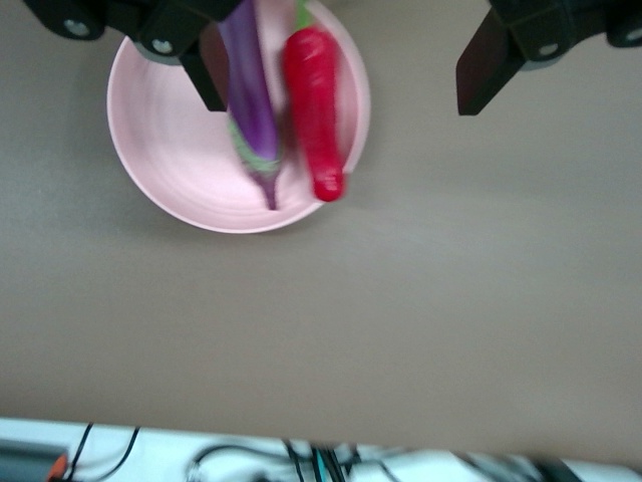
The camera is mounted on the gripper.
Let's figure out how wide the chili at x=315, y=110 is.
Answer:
0.035 m
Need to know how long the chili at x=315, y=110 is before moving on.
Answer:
0.128 m
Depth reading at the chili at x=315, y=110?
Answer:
0.284 m
